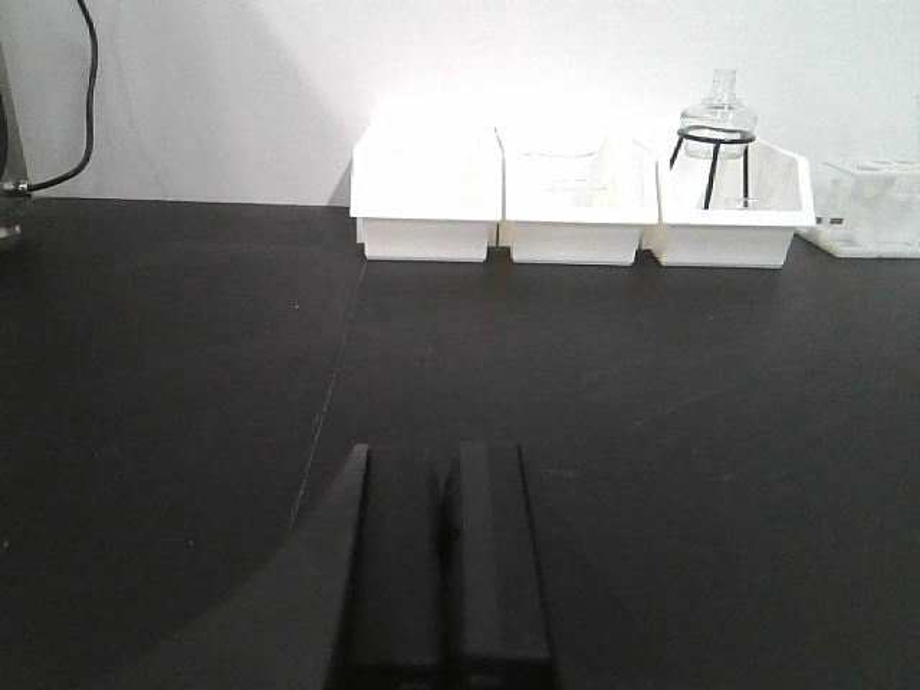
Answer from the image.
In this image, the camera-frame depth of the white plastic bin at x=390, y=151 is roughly 0.752 m.
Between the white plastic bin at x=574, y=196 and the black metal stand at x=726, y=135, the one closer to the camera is the black metal stand.
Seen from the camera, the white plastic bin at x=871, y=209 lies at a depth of 0.789 m.
